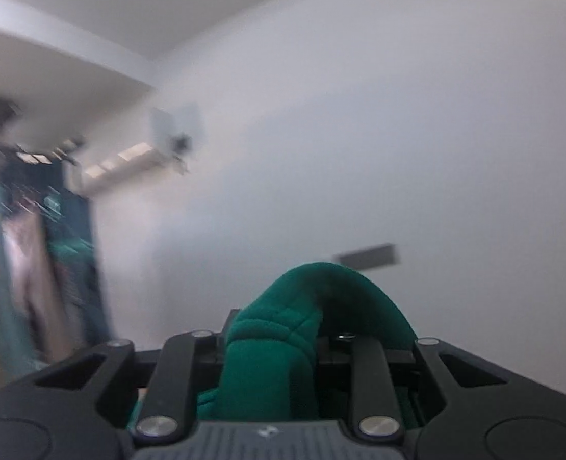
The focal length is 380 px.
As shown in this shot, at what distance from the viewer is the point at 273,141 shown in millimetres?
1717

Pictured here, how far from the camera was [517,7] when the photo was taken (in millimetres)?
1236

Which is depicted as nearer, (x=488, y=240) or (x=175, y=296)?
(x=488, y=240)

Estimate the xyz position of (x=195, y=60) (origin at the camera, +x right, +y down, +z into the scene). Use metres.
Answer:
(-0.470, -0.924, 1.892)

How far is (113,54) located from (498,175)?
1.853 metres

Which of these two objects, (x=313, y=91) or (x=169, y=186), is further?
(x=169, y=186)

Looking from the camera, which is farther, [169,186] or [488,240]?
[169,186]

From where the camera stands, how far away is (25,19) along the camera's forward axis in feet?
3.721

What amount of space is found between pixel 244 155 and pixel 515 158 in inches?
47.84

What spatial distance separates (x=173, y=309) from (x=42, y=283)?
0.756 m

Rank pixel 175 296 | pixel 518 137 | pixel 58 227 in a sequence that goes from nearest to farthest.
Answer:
pixel 518 137, pixel 58 227, pixel 175 296

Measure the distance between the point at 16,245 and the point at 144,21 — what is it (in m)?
1.237

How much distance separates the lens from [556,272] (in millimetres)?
1214

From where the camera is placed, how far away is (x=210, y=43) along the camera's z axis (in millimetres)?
1853

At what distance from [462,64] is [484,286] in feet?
3.013

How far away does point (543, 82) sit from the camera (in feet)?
4.009

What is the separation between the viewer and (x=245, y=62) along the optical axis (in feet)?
5.803

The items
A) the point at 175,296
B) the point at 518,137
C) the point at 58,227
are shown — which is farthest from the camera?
the point at 175,296

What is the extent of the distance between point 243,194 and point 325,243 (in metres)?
0.459

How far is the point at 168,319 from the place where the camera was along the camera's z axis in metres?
1.993

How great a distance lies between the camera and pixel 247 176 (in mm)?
1778

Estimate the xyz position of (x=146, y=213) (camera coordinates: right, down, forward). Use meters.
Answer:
(-0.766, -0.094, 2.045)

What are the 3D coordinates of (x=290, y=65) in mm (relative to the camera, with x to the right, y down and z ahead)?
(42, -776, 1675)
